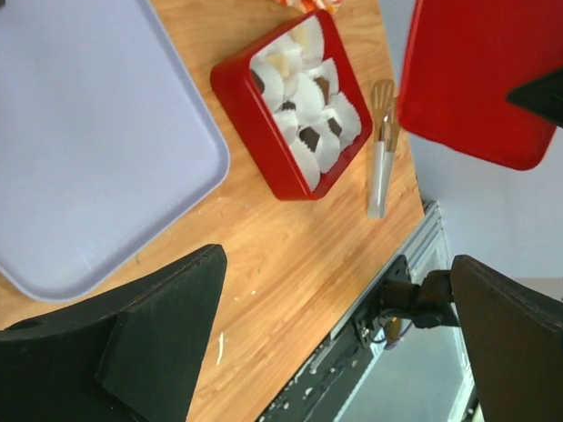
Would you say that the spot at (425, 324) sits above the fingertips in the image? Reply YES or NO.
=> NO.
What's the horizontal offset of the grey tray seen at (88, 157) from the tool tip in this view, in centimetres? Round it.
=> Looks like 21 cm to the left.
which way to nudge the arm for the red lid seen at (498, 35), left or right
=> Confirmed: right.
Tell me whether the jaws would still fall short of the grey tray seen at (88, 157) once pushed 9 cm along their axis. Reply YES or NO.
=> YES
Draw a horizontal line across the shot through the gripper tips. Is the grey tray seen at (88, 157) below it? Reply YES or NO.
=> NO.
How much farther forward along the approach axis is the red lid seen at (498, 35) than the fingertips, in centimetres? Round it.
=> The red lid seen at (498, 35) is 31 cm ahead.
